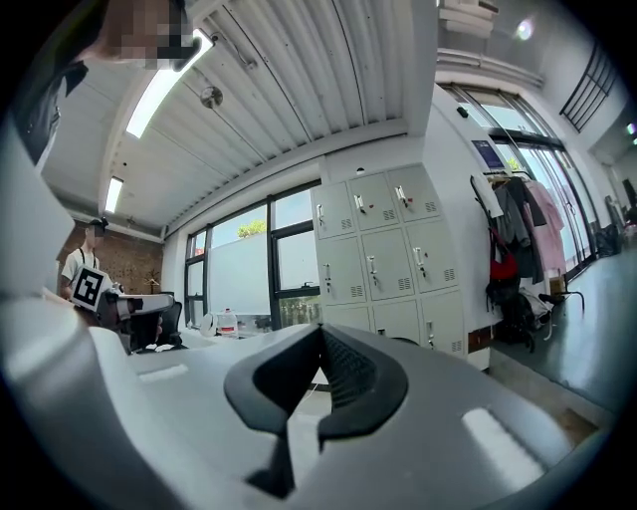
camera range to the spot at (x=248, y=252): 218 cm.
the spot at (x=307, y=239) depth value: 191 cm.
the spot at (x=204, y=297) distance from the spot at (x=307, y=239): 225 cm.
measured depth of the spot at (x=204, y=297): 229 cm.
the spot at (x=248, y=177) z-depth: 198 cm.
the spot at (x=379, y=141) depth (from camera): 156 cm.
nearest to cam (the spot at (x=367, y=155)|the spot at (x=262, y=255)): The spot at (x=367, y=155).
